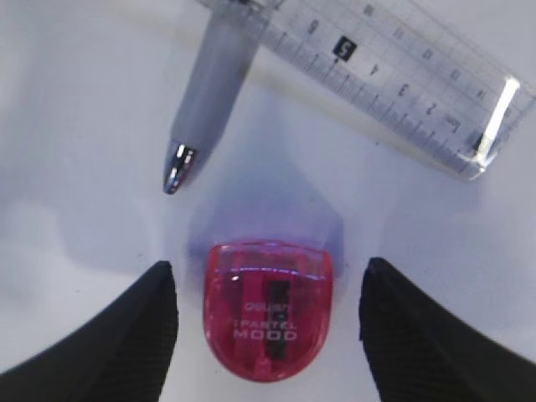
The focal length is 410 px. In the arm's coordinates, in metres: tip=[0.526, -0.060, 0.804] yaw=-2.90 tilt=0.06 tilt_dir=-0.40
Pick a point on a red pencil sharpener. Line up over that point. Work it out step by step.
Red pencil sharpener: at (268, 307)
Spot straight below the gripper: (265, 271)
Gap right in the image ≈ 0.001 m
Gap up in the image ≈ -0.007 m
Image right, in the arm's axes = (cos(yaw), sin(yaw)) = (cos(-2.90), sin(-2.90)) = (-0.971, -0.239)
Image up, in the arm's axes = (-sin(yaw), cos(yaw)) = (0.239, -0.971)
Move = gap right × image right + gap up × image up = 0.001 × (-0.971, -0.239) + (-0.007) × (0.239, -0.971) = (-0.003, 0.007) m
Target = tip + move = (0.526, -0.060) + (-0.003, 0.007) = (0.523, -0.053) m
Length of the move = √((-0.003)² + 0.007²) = 0.008 m
Lined up already (within 0.02 m)? 0.008 < 0.02, so yes
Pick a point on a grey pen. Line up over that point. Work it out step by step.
Grey pen: at (210, 92)
Spot straight below the gripper: (265, 271)
Gap right in the image ≈ -0.015 m
Gap up in the image ≈ 0.050 m
Image right, in the arm's axes = (cos(yaw), sin(yaw)) = (cos(-2.90), sin(-2.90)) = (-0.971, -0.239)
Image up, in the arm's axes = (-sin(yaw), cos(yaw)) = (0.239, -0.971)
Move = gap right × image right + gap up × image up = -0.015 × (-0.971, -0.239) + 0.050 × (0.239, -0.971) = (0.027, -0.045) m
Target = tip + move = (0.526, -0.060) + (0.027, -0.045) = (0.553, -0.105) m
Length of the move = √(0.027² + (-0.045)²) = 0.052 m
Lined up already (within 0.02 m)? 0.052 ≥ 0.02, so no
